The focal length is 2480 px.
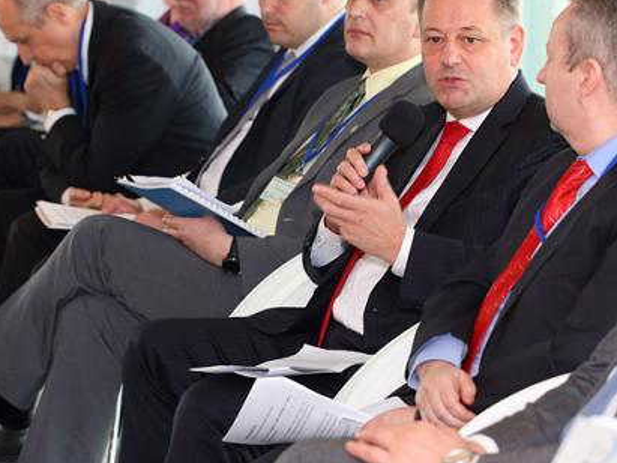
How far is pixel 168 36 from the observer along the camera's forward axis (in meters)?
7.59

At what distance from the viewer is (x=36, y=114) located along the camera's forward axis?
33.1 ft

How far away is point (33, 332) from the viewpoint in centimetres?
600

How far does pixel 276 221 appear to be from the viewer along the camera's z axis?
6004 mm

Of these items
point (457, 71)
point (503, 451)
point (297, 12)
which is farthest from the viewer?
point (297, 12)

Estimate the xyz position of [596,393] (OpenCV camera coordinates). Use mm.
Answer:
(380, 213, 3268)

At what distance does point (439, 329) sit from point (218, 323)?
111 centimetres

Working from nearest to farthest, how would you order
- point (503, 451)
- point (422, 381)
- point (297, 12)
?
1. point (503, 451)
2. point (422, 381)
3. point (297, 12)

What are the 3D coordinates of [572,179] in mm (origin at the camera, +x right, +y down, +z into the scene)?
(437, -86, 4102)

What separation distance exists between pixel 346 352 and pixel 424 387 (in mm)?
727

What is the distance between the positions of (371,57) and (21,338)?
3.59 ft

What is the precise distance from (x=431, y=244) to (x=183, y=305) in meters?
1.29

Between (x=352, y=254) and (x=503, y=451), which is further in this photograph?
(x=352, y=254)

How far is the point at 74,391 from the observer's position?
5.70 meters

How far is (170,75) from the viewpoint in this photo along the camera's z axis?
7424 mm

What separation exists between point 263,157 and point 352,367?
2053 mm

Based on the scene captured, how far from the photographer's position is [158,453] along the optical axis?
5194 mm

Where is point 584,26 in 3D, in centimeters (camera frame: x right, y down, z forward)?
(44, -33, 397)

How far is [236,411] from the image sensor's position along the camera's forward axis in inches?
181

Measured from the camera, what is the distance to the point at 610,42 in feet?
12.9

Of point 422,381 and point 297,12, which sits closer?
point 422,381

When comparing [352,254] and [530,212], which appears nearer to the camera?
[530,212]

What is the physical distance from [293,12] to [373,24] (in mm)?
973
